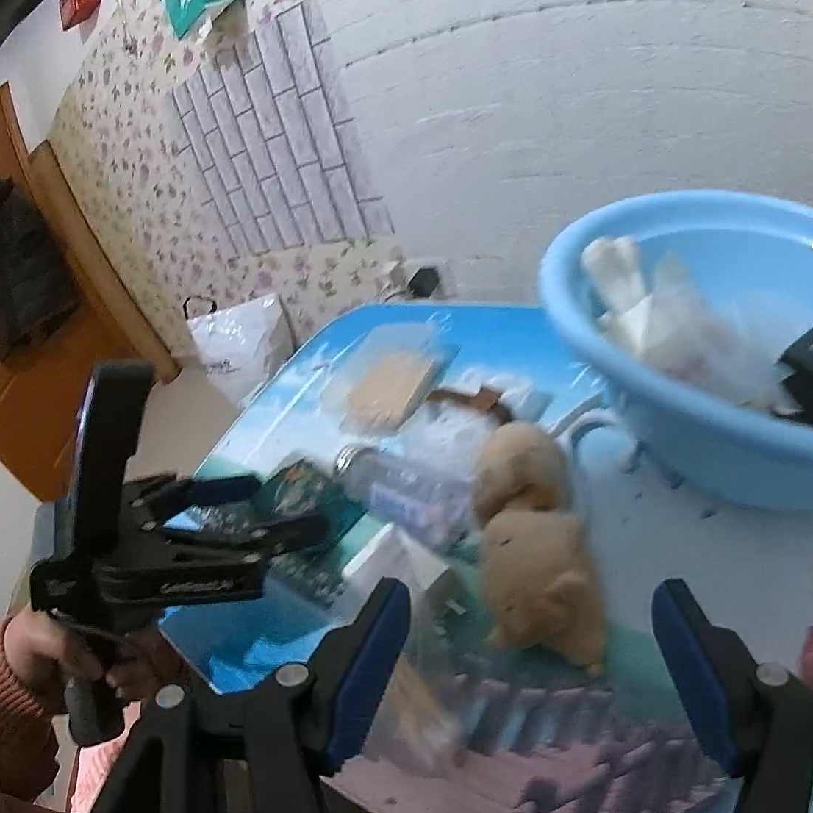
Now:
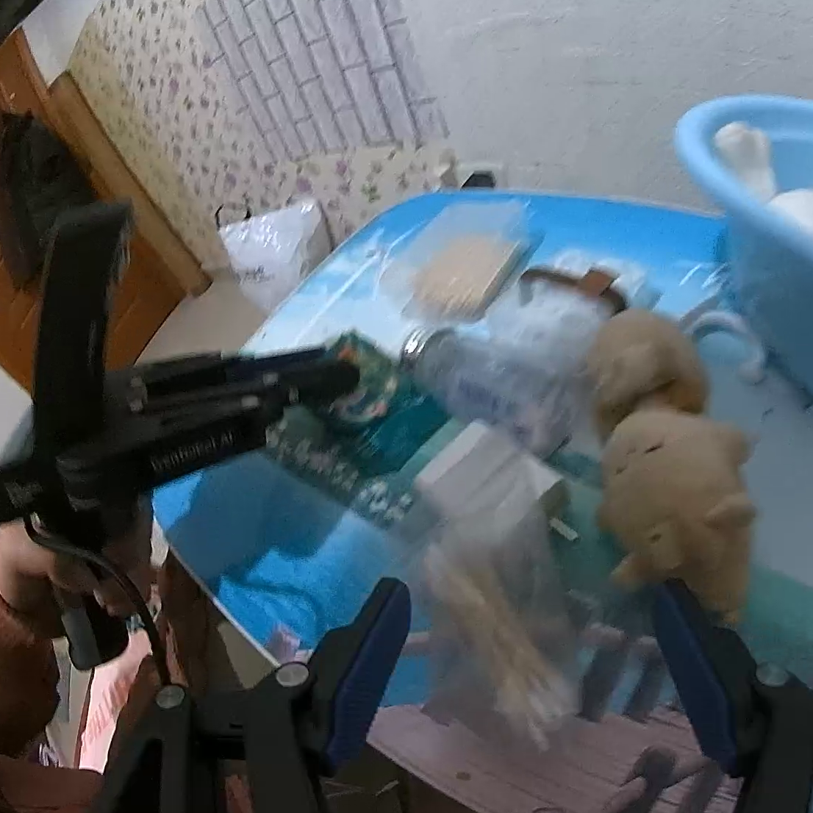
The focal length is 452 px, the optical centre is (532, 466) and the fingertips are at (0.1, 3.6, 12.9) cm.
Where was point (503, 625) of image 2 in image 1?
[405, 679]
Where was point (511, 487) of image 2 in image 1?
[404, 576]
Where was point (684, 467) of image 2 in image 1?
[530, 554]
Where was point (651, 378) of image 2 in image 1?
[511, 484]
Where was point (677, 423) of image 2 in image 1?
[527, 520]
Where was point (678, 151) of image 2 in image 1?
[540, 281]
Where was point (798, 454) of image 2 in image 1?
[665, 529]
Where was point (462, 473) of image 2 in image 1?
[371, 565]
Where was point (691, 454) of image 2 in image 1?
[536, 544]
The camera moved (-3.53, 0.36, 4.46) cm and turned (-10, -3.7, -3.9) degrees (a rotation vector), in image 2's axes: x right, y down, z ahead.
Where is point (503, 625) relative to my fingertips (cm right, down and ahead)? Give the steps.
Match in image 1: (405, 679)
Lens distortion: too large to triangulate
Estimated depth ≈ 12.6 cm
Right of the camera ≈ -0.9 cm
Down from the camera ≈ 4.6 cm
Offset = (right, down, depth) - fingertips = (-0.9, 4.6, 12.6) - (0.1, 3.6, 12.9) = (-1.0, 1.0, -0.3) cm
Between the fingers? yes
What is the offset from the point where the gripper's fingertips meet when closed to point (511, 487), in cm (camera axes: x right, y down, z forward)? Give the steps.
Match in image 1: (404, 576)
Lens distortion: too large to triangulate
Estimated depth ≈ 15.5 cm
Right of the camera = (x - centre x) × depth / focal length = (511 - 532) × 15.5 / 452 = -0.7 cm
Down from the camera = (y - centre y) × depth / focal length = (487 - 466) × 15.5 / 452 = 0.7 cm
Offset = (right, down, depth) - fingertips = (-0.7, 0.7, 15.5) - (0.1, 3.6, 12.9) = (-0.8, -2.9, 2.6) cm
Between the fingers? no
